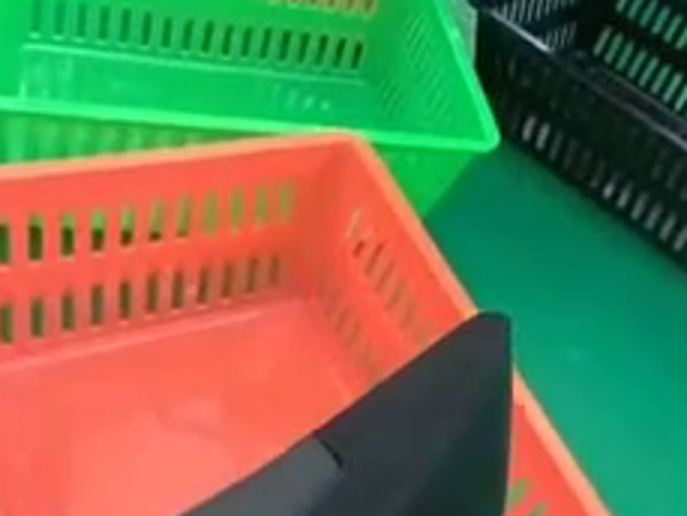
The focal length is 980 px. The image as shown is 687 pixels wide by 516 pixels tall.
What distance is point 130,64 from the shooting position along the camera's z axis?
372 mm

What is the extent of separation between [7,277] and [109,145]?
0.04 m

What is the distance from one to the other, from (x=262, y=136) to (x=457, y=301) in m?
0.07

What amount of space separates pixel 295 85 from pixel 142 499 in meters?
0.18

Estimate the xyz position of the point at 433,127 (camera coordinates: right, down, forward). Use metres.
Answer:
(0.031, -0.045, 0.337)

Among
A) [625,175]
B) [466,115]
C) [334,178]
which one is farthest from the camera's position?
[625,175]

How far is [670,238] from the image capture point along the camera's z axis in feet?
1.17

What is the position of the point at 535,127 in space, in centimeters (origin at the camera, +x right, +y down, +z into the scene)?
(7.5, -5.1, 37.6)

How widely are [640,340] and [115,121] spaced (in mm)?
180

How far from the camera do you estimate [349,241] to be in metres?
0.28

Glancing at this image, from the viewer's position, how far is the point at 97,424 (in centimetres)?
26.5

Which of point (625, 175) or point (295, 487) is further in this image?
point (625, 175)

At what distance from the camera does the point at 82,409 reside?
10.53 inches

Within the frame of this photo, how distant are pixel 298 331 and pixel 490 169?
12.0 centimetres

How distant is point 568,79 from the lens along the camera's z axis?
13.69 inches

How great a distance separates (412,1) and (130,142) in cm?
14.0

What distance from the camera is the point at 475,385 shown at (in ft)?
0.28

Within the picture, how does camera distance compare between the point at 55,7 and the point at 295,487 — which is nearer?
the point at 295,487

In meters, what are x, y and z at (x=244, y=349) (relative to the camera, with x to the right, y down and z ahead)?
(-0.026, 0.025, 0.288)

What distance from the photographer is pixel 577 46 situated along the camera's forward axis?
1.447 ft

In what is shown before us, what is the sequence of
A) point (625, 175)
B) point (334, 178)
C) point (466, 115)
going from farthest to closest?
point (625, 175) → point (466, 115) → point (334, 178)

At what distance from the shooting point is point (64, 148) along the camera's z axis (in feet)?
0.90

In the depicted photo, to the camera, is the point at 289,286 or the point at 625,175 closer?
the point at 289,286
